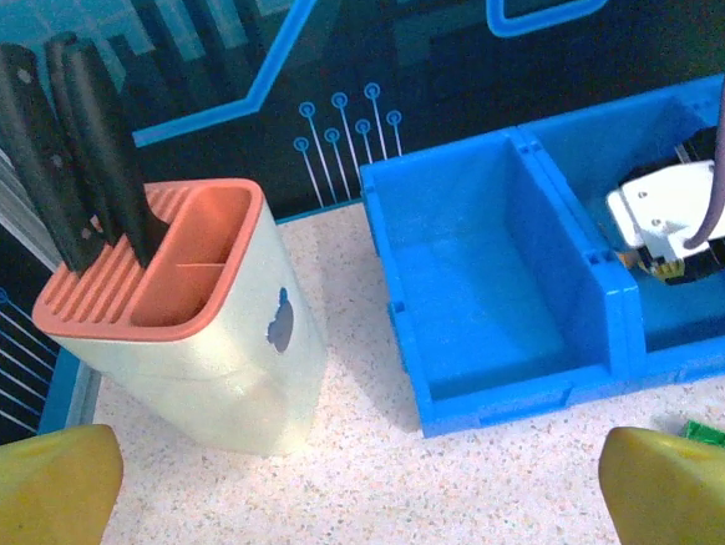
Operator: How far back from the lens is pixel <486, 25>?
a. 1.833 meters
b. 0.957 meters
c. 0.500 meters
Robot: c
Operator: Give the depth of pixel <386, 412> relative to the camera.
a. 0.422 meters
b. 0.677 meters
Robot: a
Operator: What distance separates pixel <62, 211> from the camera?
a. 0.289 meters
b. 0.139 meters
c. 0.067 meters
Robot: a
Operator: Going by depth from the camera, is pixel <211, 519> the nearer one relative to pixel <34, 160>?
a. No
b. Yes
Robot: a
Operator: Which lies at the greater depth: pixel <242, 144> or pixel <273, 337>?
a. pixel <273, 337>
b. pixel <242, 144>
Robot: b
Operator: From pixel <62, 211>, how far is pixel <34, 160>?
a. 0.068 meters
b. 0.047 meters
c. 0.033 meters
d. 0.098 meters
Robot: c
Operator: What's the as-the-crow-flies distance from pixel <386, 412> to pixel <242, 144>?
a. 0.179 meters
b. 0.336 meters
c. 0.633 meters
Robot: b
